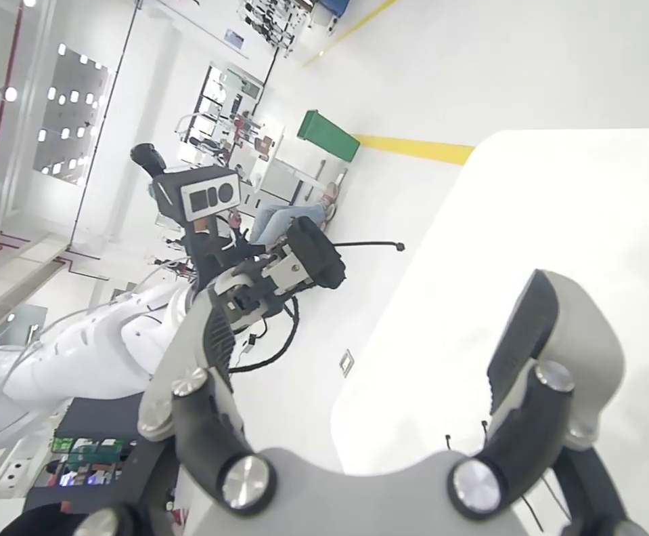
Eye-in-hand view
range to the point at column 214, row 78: 698 cm
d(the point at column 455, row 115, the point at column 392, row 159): 53 cm
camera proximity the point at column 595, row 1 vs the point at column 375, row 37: the point at column 595, row 1
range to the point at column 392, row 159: 205 cm
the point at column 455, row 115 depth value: 160 cm
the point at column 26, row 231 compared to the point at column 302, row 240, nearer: the point at column 302, row 240
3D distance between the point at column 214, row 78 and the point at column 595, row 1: 748 cm
